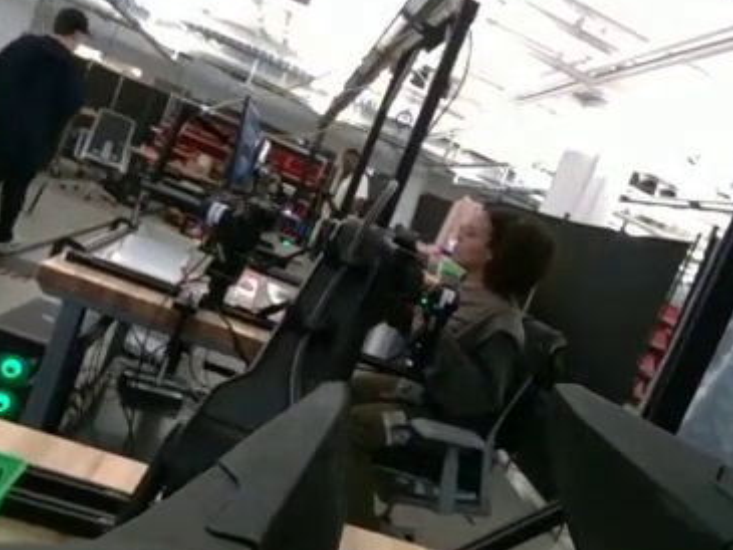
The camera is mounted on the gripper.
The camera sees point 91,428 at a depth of 2.37 m.
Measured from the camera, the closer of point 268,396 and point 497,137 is point 268,396.
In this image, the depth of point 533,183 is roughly 5.47 m.
